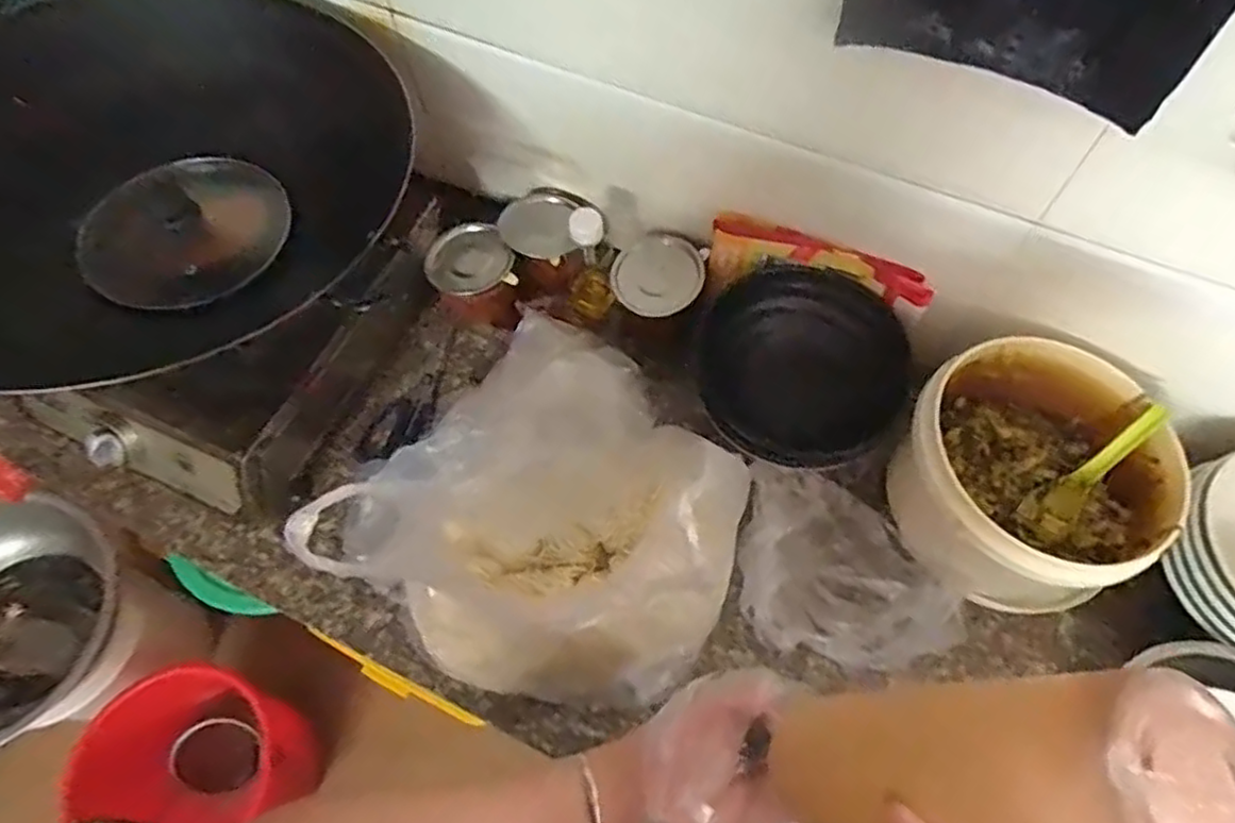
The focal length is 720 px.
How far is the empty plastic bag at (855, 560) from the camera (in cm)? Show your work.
Edges: (739, 598), (962, 600)
Physical size: about 20.2 cm
Size in the image = sqrt((962 - 739)^2 + (600 - 598)^2) = 223 px
Depth = focal length * physical size / size in the image = 720 * 20.2 / 223 = 65.2 cm
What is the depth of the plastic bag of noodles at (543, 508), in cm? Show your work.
Edges: (405, 446), (673, 687)
Physical size: about 30.7 cm
Size in the image = sqrt((673 - 405)^2 + (687 - 446)^2) = 360 px
Depth = focal length * physical size / size in the image = 720 * 30.7 / 360 = 61.4 cm
